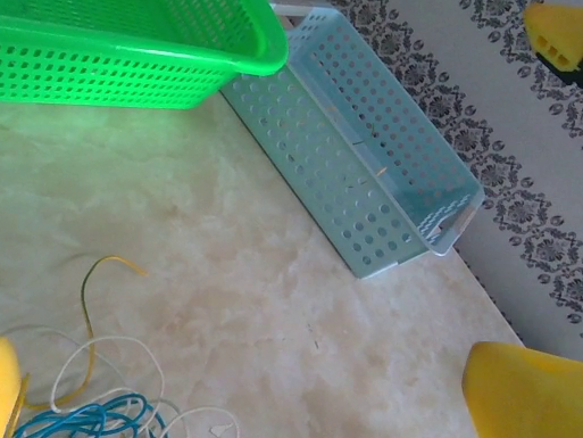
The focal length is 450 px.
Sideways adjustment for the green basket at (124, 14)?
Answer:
11.2 cm left
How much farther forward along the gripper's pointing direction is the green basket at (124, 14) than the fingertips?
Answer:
39.2 cm
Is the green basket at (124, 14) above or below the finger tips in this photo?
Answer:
above
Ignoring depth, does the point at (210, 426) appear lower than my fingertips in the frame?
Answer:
yes
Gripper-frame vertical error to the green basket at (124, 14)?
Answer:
4.4 cm up
